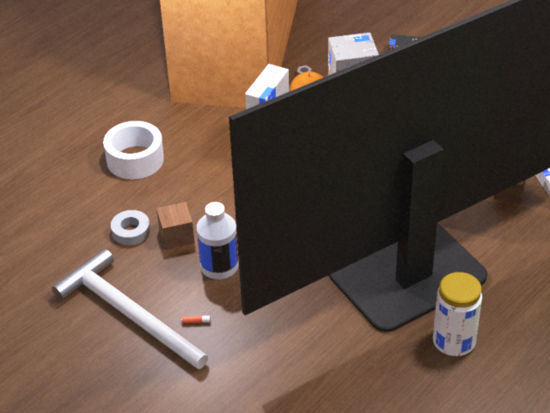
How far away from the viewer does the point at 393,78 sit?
1673 millimetres

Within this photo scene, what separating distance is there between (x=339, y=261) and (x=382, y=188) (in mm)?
136

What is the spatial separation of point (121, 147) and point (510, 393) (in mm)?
844

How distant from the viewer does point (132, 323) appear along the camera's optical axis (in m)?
1.93

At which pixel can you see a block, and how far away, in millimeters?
[175,225], 2015 millimeters

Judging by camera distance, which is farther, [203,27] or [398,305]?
[203,27]

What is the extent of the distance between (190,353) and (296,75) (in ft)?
2.37

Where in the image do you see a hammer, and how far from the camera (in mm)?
[126,306], 1924 mm

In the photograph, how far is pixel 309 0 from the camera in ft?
8.39

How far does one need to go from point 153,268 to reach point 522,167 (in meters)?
0.62

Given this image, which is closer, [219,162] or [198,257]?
[198,257]

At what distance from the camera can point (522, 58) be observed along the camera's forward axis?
1.80m

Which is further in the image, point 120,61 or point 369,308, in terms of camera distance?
point 120,61

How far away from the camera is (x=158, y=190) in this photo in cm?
215.1

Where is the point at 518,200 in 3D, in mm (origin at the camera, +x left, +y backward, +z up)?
(-417, -2096, 10)

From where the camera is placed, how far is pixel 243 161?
63.29 inches

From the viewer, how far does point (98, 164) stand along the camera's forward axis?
2.20 m

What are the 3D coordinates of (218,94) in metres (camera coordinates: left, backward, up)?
(0.106, -2.296, 0.210)

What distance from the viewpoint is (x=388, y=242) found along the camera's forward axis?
74.72 inches
